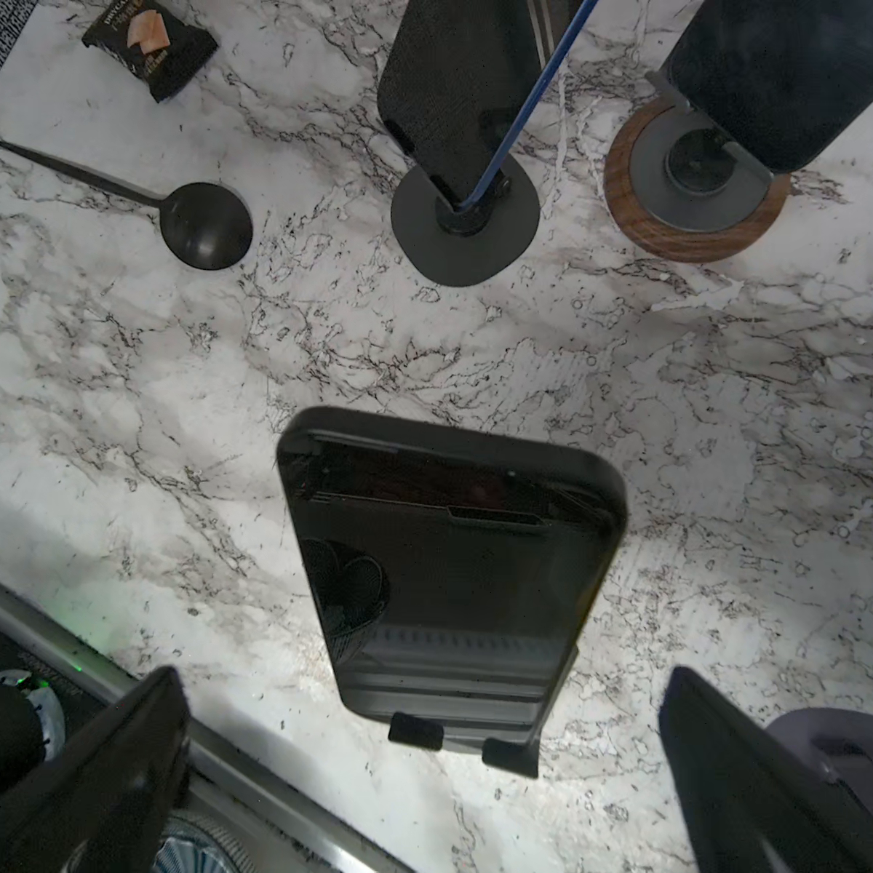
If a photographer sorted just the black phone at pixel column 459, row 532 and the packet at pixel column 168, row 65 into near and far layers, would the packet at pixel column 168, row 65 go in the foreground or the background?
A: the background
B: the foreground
A
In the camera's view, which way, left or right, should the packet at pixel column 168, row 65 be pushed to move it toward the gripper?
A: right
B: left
A
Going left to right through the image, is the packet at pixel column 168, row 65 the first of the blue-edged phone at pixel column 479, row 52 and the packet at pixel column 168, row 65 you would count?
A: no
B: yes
B
